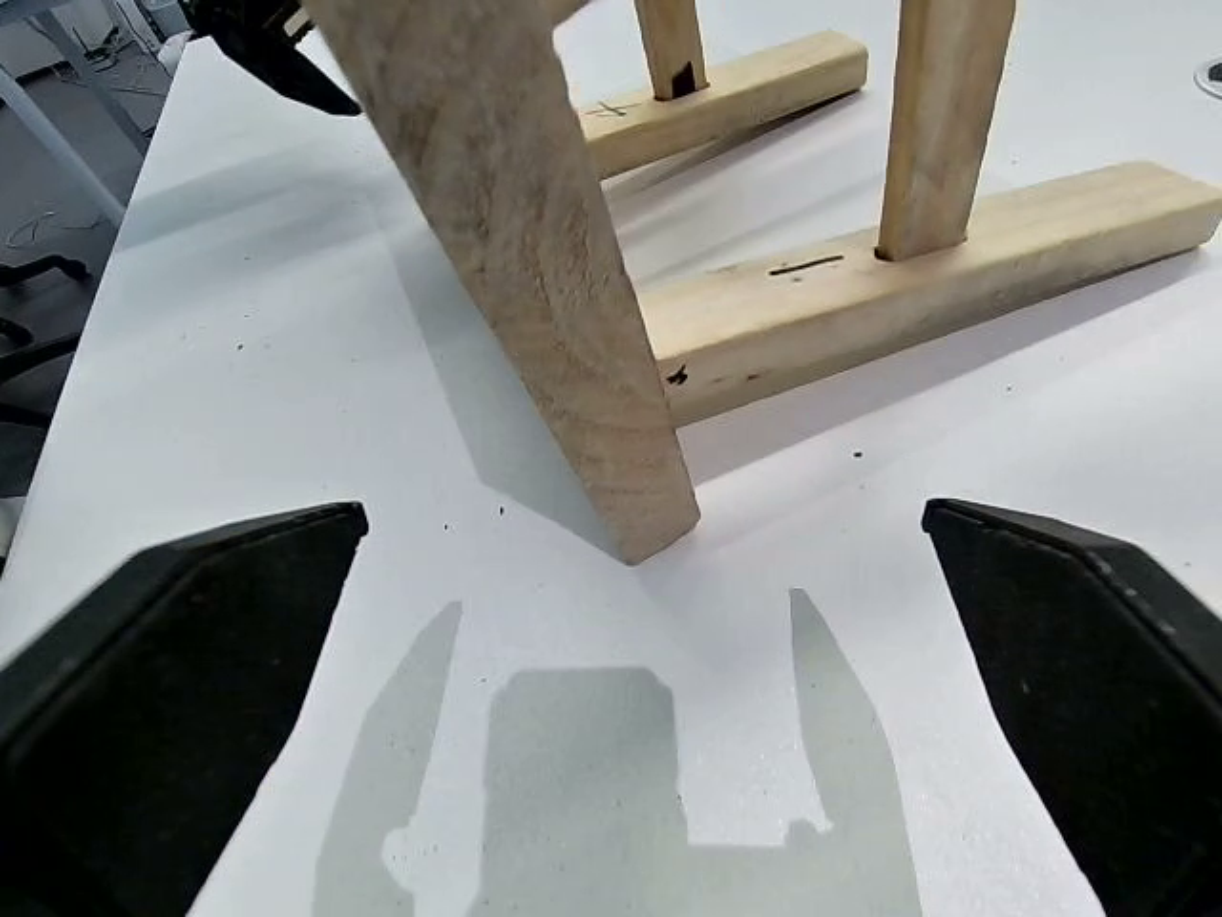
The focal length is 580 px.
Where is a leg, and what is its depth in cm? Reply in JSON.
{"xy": [951, 39], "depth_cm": 13.4}
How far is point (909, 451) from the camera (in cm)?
16.2
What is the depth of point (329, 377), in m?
0.24
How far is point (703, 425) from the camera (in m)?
0.18
